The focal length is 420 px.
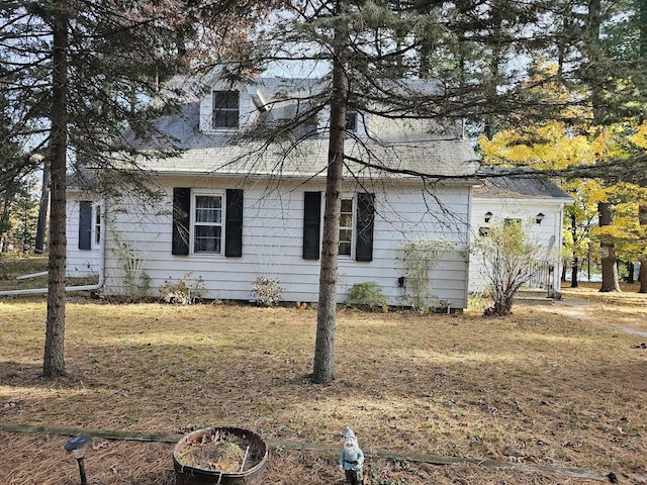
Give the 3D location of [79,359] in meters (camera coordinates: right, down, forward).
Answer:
(-2.90, 1.38, 5.02)

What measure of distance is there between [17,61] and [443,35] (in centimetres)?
422

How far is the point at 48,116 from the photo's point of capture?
4.07m

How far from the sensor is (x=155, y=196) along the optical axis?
485cm

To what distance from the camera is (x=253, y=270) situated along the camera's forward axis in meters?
9.43

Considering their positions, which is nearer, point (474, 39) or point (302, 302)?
point (474, 39)

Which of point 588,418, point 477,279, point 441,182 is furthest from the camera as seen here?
point 477,279

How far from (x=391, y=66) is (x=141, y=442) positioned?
3501mm

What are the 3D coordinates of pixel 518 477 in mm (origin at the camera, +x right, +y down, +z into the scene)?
(1200, 1449, 2607)

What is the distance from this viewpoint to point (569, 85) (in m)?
3.46

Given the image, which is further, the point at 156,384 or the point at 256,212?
the point at 256,212

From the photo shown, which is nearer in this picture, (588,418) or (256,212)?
(588,418)

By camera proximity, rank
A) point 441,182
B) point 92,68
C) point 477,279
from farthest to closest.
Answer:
point 477,279 → point 441,182 → point 92,68

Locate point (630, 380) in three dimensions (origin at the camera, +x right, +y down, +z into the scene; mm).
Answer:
(3404, 1531, 4691)

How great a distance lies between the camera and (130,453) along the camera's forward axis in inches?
109

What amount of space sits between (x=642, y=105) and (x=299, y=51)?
2.98 meters

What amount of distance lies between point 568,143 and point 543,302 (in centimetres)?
491

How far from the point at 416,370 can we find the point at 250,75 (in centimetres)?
368

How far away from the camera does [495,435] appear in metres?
3.20

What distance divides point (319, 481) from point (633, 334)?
286 inches

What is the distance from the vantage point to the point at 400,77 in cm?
378

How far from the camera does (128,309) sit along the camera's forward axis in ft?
27.7

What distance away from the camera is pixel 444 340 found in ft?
21.4
